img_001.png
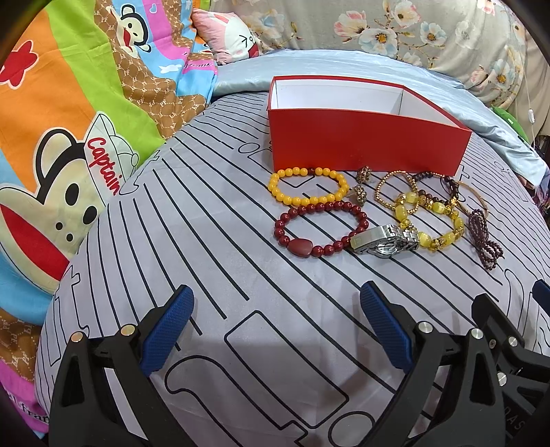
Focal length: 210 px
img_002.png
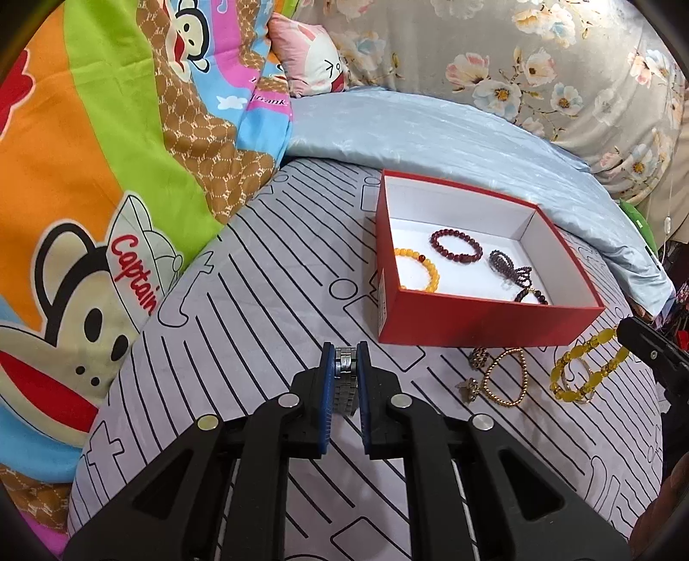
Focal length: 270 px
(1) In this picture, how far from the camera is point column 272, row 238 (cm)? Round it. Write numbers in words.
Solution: Twenty-eight centimetres
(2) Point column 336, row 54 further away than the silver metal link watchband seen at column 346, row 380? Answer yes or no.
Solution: Yes
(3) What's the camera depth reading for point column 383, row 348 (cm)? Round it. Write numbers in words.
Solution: Twenty-one centimetres
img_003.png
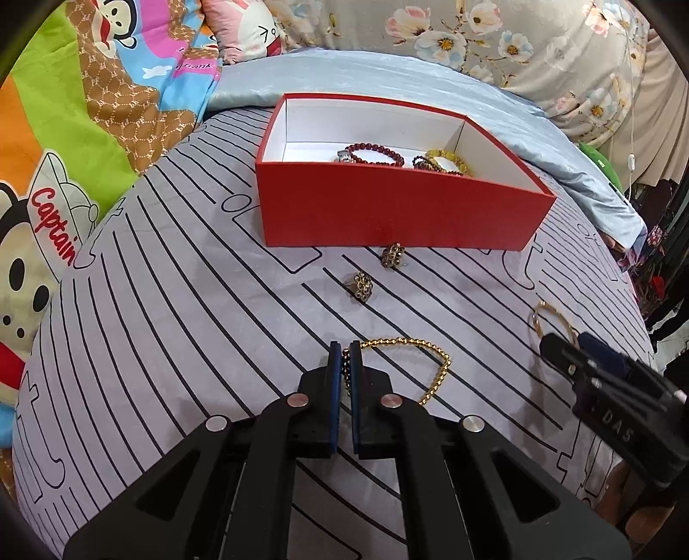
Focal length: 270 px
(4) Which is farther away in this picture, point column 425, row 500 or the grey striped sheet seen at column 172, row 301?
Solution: The grey striped sheet seen at column 172, row 301
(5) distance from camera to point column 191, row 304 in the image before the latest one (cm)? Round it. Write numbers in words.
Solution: Twenty-one centimetres
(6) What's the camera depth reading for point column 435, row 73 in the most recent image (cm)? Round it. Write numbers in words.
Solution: Seventy-five centimetres
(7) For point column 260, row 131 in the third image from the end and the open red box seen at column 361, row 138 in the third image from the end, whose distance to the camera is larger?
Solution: Point column 260, row 131 in the third image from the end
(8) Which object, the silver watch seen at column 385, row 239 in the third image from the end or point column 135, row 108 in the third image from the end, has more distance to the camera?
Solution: Point column 135, row 108 in the third image from the end
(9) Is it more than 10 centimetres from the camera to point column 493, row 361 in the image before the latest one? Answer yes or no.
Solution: Yes
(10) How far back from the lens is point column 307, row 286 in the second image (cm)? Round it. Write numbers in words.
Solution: Twenty-four centimetres
